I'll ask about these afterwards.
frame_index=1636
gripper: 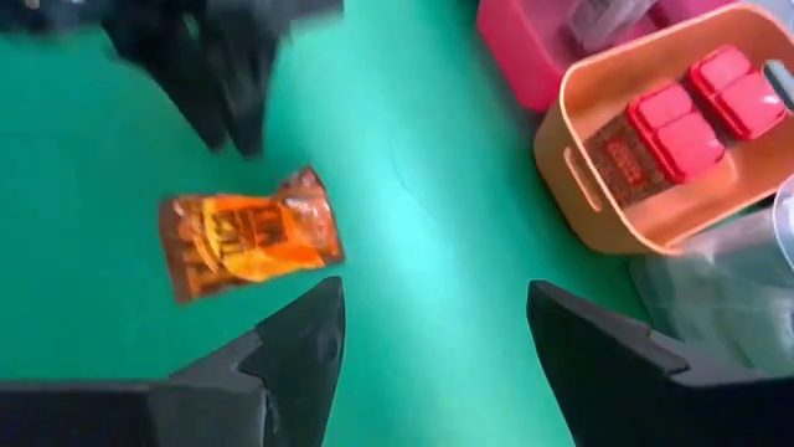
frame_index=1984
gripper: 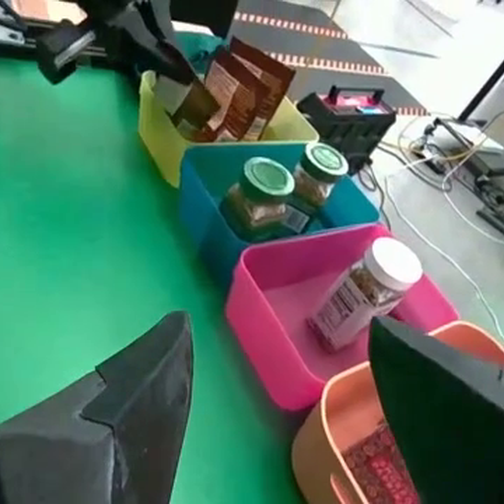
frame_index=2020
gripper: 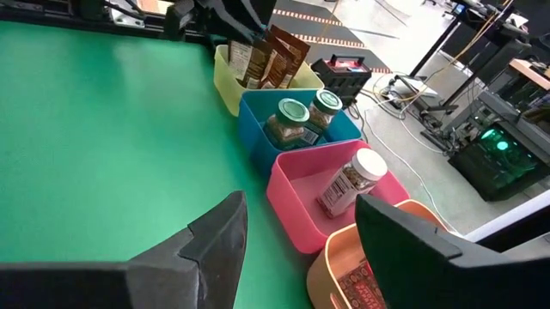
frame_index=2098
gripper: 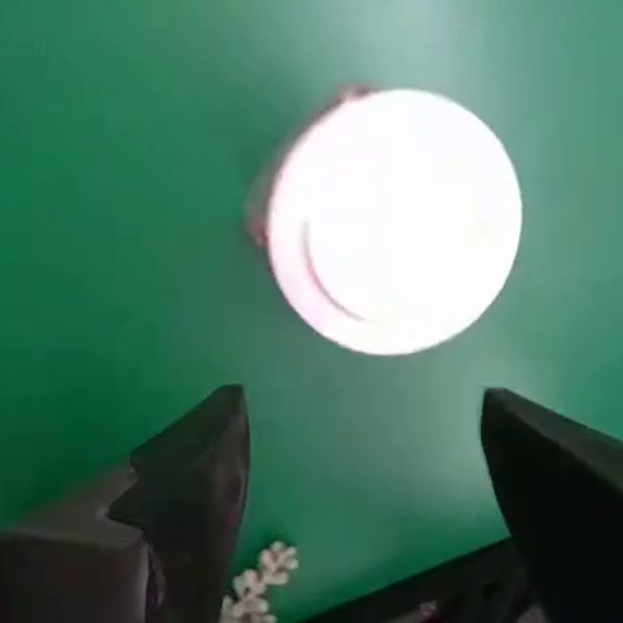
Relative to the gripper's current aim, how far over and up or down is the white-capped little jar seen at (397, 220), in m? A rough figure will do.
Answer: Right: 0.00 meters, up: 0.03 meters.
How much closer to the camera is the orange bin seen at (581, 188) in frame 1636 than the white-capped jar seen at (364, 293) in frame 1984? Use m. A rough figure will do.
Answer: 0.08 meters.
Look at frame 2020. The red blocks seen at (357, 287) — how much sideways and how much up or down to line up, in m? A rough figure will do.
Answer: Right: 0.07 meters, down: 0.19 meters.
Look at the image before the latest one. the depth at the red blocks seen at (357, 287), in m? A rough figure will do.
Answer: Approximately 0.31 meters.
